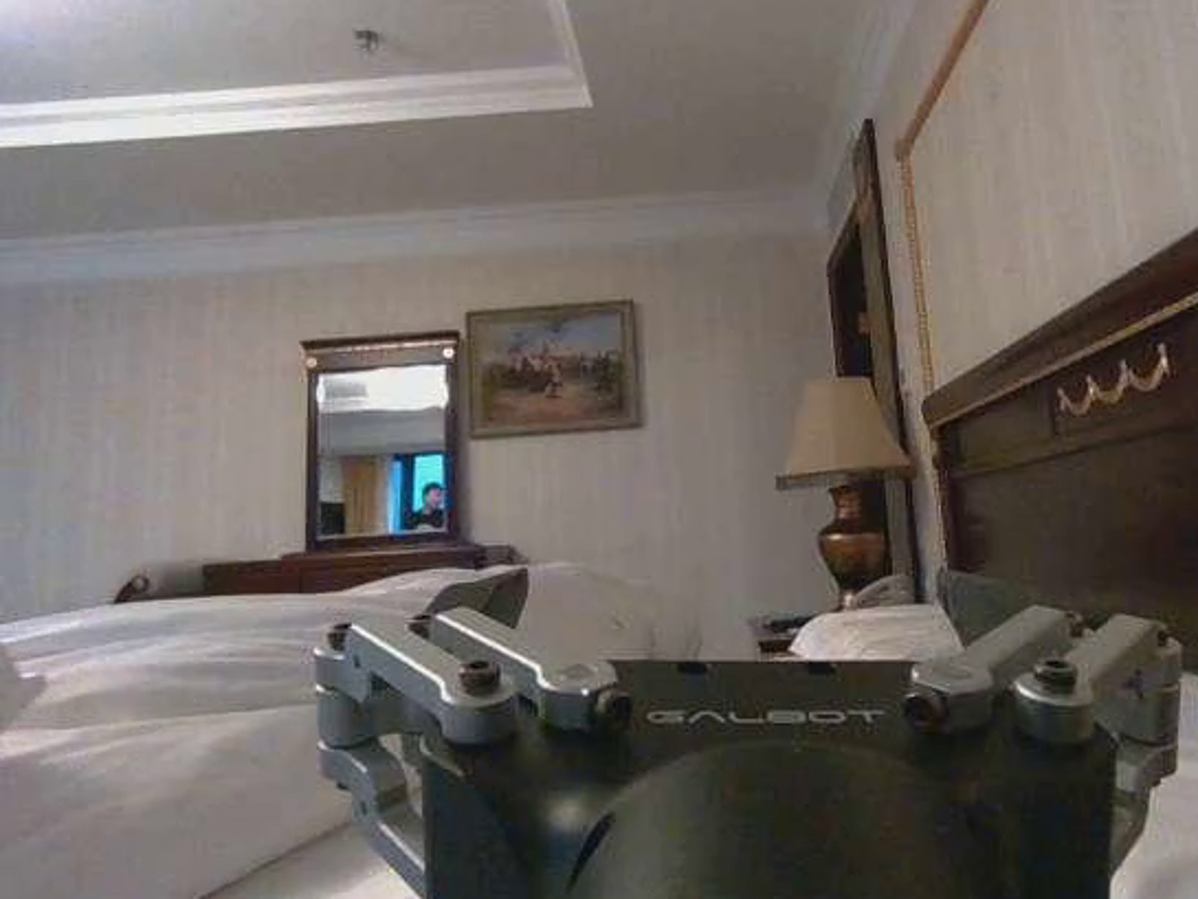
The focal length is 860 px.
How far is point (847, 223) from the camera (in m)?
3.478
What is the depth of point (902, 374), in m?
2.749
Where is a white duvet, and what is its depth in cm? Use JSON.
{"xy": [159, 768], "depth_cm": 76.6}
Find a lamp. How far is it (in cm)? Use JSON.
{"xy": [842, 442], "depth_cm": 251.1}
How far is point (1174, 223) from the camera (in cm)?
113.9
